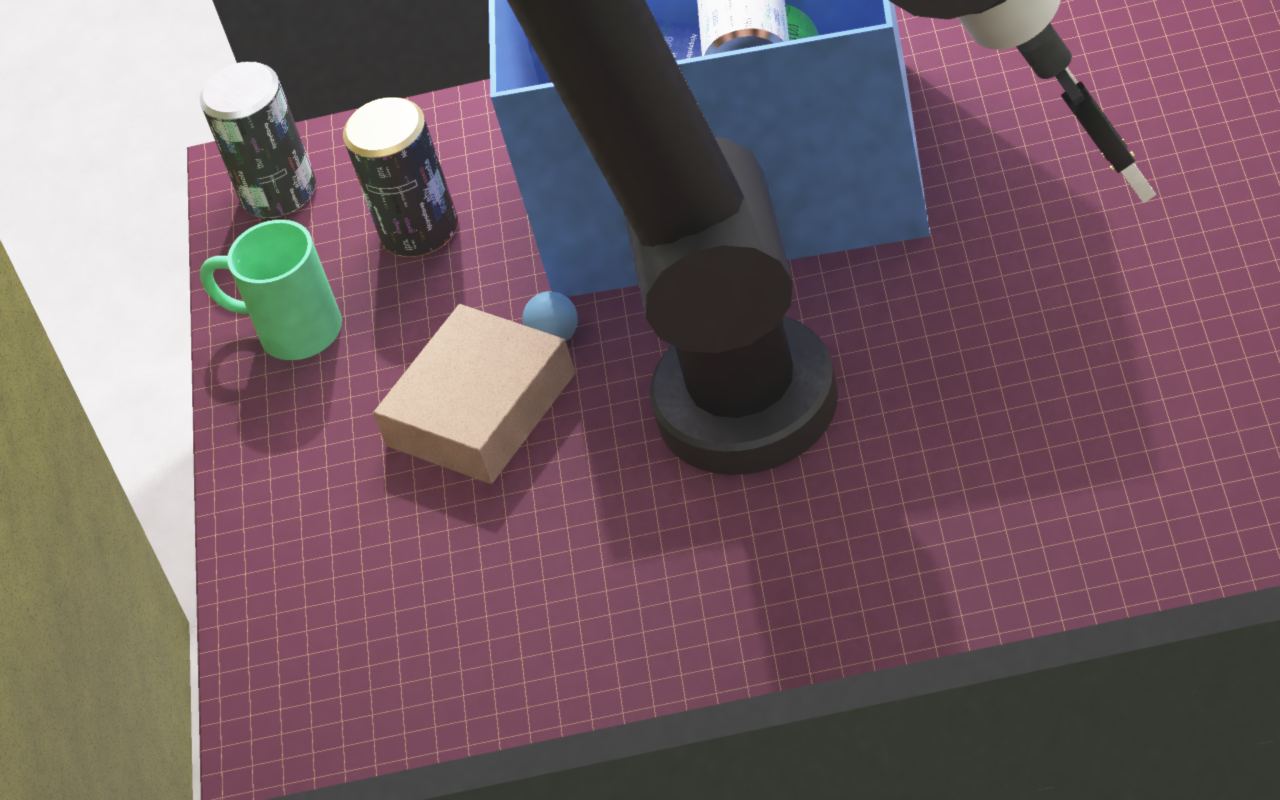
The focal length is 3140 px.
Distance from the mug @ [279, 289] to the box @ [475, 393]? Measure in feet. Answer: approx. 0.6 ft
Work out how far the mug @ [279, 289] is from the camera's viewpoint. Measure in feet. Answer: approx. 8.0 ft
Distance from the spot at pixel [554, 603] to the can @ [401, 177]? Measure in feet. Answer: approx. 1.3 ft
